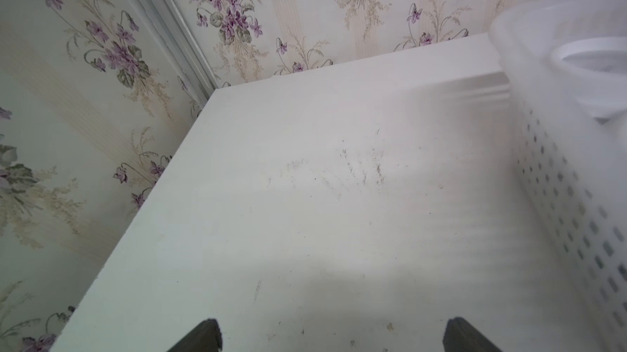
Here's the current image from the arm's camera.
Question: Shift the hand to face the white perforated basket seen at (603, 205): how much over and up or down? Round it.
Answer: right by 4 inches, up by 2 inches

Question: Looking at this photo, what's the depth of the white perforated basket? Round it.
Answer: about 3 inches

